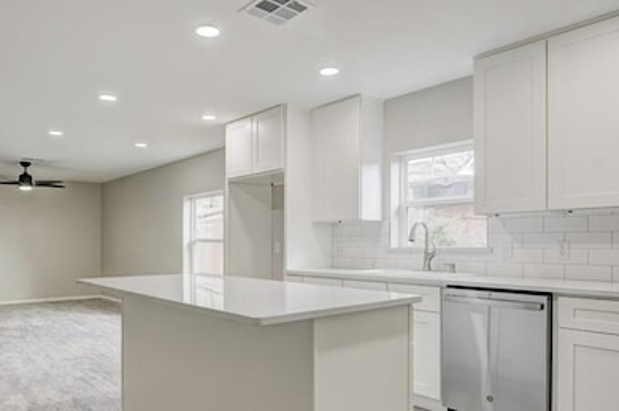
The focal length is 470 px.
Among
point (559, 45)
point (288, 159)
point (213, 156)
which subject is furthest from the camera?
point (213, 156)

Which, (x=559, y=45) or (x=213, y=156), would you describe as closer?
(x=559, y=45)

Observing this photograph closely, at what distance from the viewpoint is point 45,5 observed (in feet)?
8.48

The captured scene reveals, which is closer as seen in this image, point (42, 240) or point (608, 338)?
point (608, 338)

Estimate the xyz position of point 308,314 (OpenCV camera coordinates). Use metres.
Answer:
(-0.01, 0.41, 1.70)

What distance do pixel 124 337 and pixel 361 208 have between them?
225cm

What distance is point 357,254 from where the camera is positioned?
462 centimetres

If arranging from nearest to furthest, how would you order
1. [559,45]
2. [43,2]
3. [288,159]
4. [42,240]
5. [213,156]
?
[43,2], [559,45], [288,159], [213,156], [42,240]

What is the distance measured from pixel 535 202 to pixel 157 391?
2698 mm

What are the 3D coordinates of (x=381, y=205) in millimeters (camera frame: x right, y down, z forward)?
(655, 13, 4430)

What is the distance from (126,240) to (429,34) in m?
7.49

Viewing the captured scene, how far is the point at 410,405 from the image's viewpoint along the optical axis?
7.20 feet

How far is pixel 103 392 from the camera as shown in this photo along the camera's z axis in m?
3.55

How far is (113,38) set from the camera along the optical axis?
3035 mm

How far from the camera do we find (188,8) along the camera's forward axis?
8.84 feet

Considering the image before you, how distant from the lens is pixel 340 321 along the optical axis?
1923 mm

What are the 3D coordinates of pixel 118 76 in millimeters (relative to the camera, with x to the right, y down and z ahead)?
(-1547, -1027, 3727)

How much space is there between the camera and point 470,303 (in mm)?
3103

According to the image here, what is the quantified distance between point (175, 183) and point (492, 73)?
17.9 ft

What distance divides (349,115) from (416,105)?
581 mm

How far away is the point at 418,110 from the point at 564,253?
5.52 feet

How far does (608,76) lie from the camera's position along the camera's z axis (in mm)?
2915

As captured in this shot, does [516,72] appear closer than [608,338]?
No
